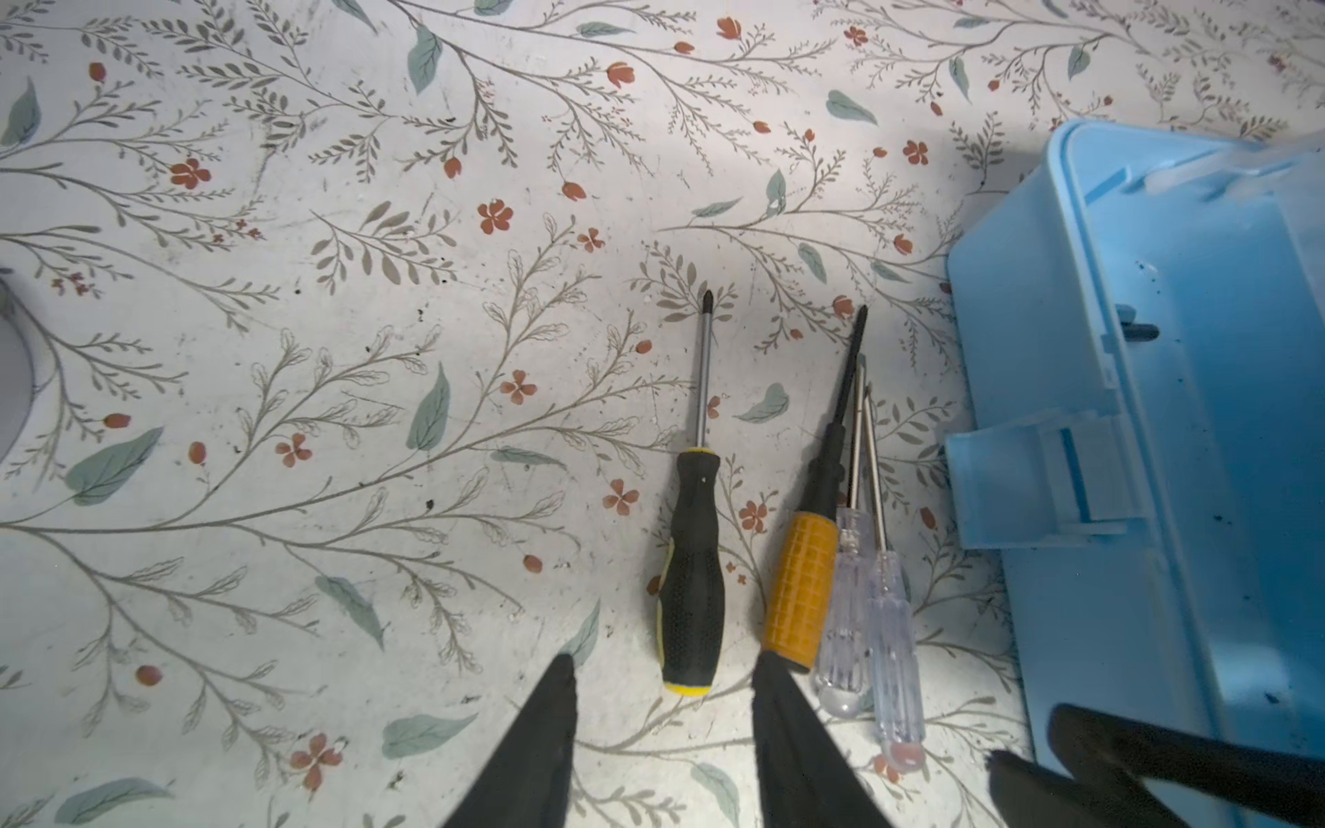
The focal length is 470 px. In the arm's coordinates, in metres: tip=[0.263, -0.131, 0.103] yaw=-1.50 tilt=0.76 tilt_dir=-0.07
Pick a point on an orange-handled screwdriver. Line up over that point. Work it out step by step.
Orange-handled screwdriver: pixel (802, 588)
Going straight down, the gripper lands at: (625, 624)
Gap right in the picture ≈ 0.065 m
Gap up in the picture ≈ 0.012 m
Picture right, in the arm's axes = (cos(yaw), sin(yaw)) = (cos(-1.50), sin(-1.50)) = (0.071, -0.997)
Picture up, in the arm's axes = (-sin(yaw), cos(yaw)) = (0.997, 0.071)
Move = gap right × picture right + gap up × picture up = 0.065 × (0.071, -0.997) + 0.012 × (0.997, 0.071) = (0.017, -0.064) m
Goal = tip + move = (0.263, -0.131) + (0.017, -0.064) = (0.280, -0.195) m
Distance to move = √(0.017² + (-0.064)²) = 0.066 m
Lined up to begin with (within 0.02 m)? 0.066 ≥ 0.02, so no
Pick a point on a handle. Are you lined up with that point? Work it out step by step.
Handle: pixel (692, 593)
Going straight down, the gripper lands at: (625, 624)
Gap right in the picture ≈ 0.022 m
Gap up in the picture ≈ 0.011 m
Picture right, in the arm's axes = (cos(yaw), sin(yaw)) = (cos(-1.50), sin(-1.50)) = (0.071, -0.997)
Picture up, in the arm's axes = (-sin(yaw), cos(yaw)) = (0.997, 0.071)
Move = gap right × picture right + gap up × picture up = 0.022 × (0.071, -0.997) + 0.011 × (0.997, 0.071) = (0.013, -0.021) m
Goal = tip + move = (0.263, -0.131) + (0.013, -0.021) = (0.276, -0.152) m
Distance to move = √(0.013² + (-0.021)²) = 0.025 m
Lined up (within 0.02 m)? 0.025 ≥ 0.02, so no
